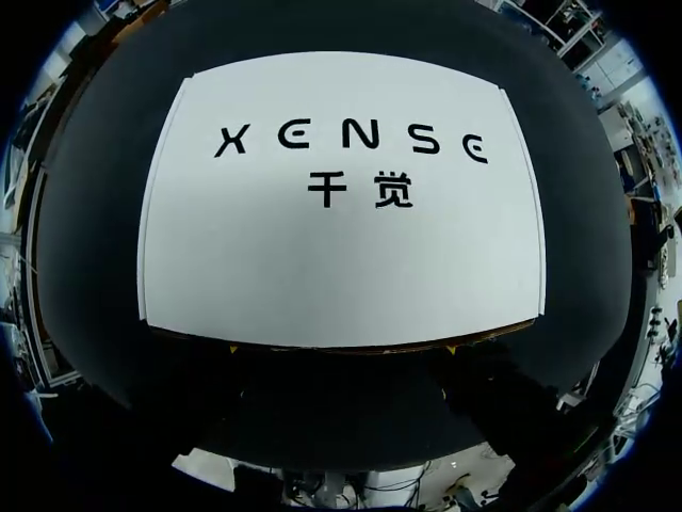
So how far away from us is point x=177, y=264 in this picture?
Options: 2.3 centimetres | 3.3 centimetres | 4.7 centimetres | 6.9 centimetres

6.9 centimetres

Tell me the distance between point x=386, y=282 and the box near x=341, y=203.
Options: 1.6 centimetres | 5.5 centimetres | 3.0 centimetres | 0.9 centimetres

3.0 centimetres

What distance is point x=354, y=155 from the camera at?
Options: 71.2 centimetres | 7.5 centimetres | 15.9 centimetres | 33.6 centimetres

7.5 centimetres

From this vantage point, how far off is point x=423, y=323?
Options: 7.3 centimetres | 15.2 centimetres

7.3 centimetres

